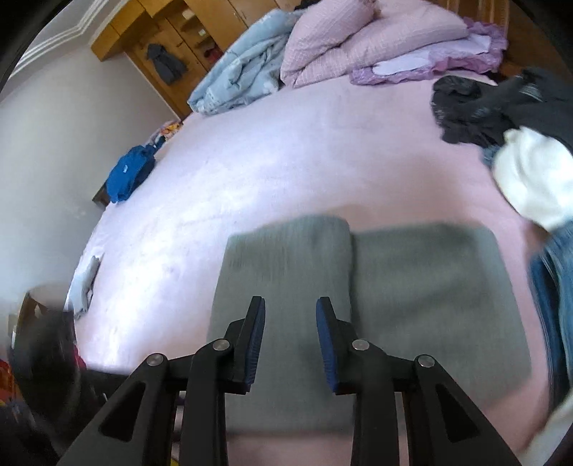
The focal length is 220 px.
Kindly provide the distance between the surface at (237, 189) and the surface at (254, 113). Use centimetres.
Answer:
~34.8 cm
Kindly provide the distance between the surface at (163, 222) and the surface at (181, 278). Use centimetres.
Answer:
~19.0 cm
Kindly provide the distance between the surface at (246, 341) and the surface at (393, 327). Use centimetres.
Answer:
~10.3 cm
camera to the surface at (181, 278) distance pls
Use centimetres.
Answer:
~27.8 cm
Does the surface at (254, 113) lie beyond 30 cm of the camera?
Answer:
Yes
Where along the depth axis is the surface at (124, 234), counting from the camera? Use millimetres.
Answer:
~516 mm
